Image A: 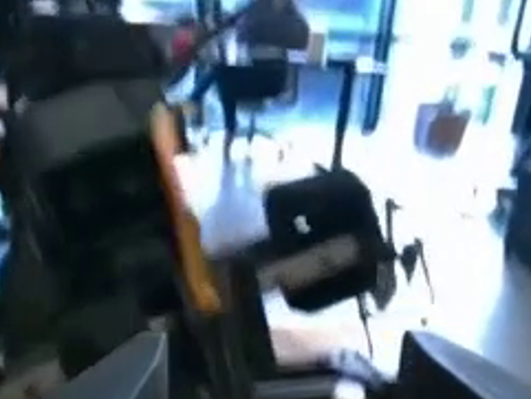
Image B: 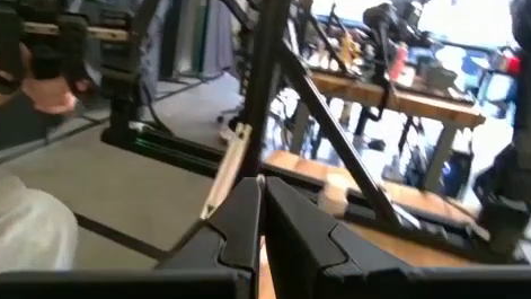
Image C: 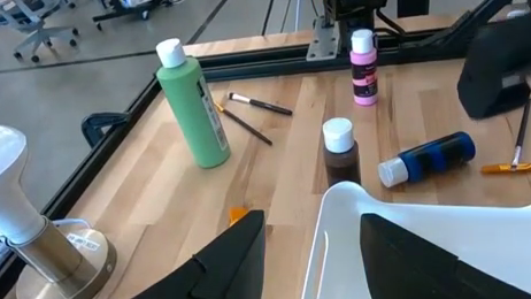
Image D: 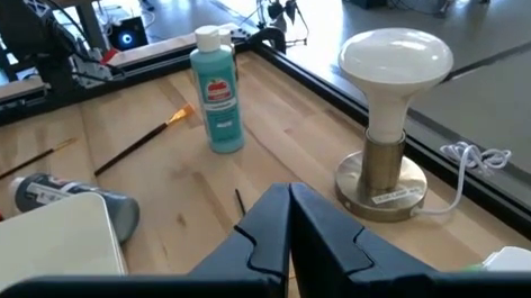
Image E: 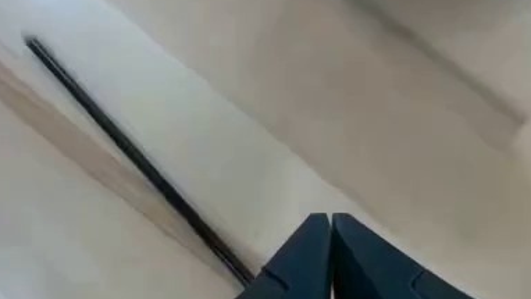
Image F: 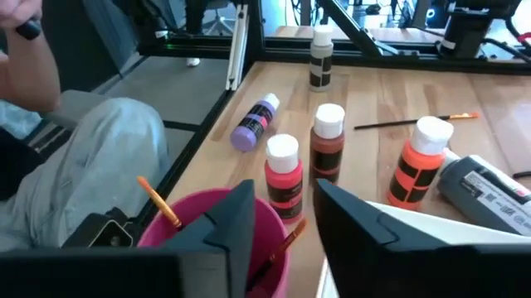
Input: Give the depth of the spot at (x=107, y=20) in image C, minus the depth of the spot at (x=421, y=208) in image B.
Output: 3.40m.
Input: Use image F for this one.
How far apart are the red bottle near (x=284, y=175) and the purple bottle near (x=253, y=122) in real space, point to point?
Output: About 0.14m.
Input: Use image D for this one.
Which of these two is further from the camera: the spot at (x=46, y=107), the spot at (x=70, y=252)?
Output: The spot at (x=46, y=107).
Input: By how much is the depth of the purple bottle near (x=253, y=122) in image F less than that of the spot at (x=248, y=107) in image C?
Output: 0.23m.
